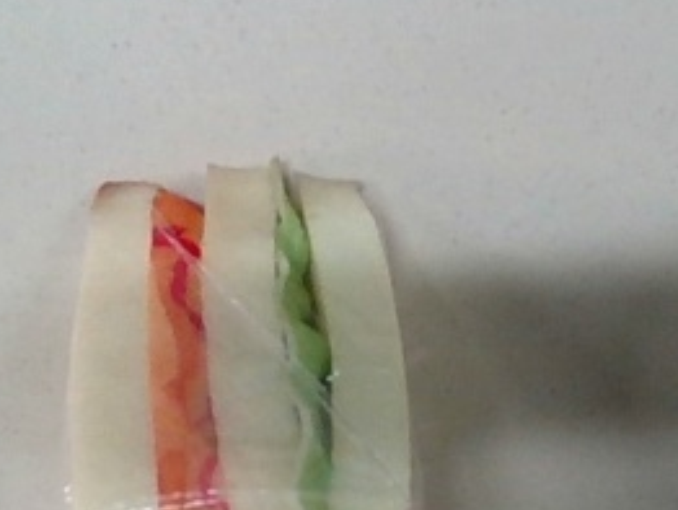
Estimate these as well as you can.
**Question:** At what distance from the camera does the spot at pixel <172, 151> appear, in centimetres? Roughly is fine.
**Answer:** About 18 centimetres.

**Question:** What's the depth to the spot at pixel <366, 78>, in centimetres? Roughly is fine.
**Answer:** About 18 centimetres.

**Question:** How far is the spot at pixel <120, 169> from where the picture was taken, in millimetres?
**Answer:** About 179 millimetres.

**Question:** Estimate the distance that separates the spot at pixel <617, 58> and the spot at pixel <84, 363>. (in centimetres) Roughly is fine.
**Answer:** About 10 centimetres.

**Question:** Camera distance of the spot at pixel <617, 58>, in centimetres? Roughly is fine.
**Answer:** About 17 centimetres.

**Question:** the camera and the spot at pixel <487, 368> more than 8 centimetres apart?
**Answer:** Yes.

